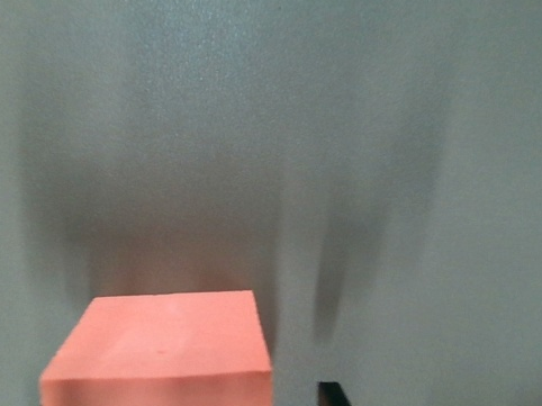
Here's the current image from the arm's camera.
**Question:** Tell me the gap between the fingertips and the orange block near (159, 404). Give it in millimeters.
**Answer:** around 57 mm

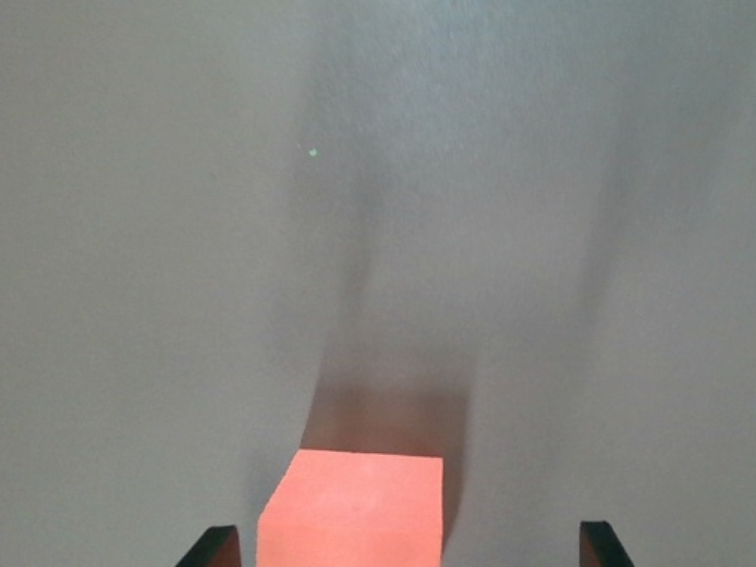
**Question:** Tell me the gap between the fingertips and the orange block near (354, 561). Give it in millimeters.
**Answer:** around 35 mm

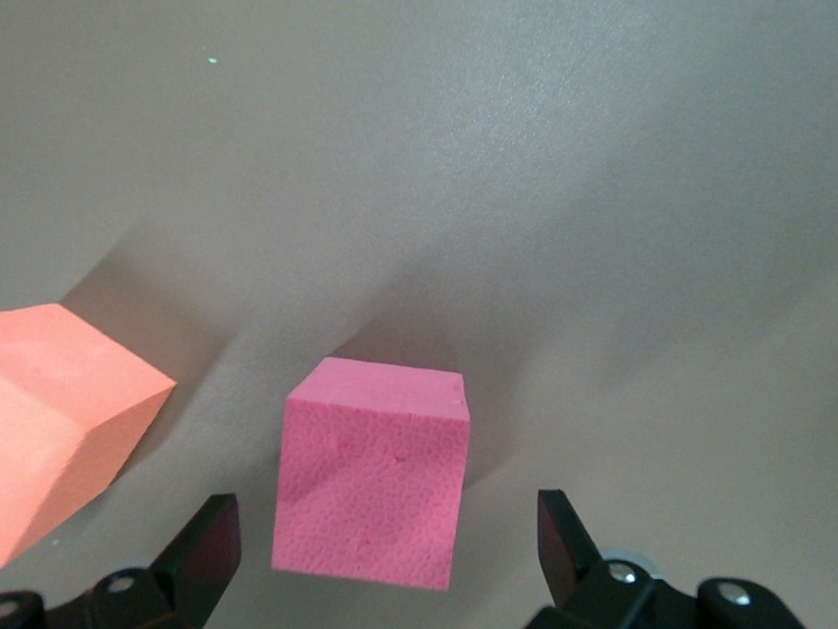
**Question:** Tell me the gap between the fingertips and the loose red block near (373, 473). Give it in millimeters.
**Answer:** around 10 mm

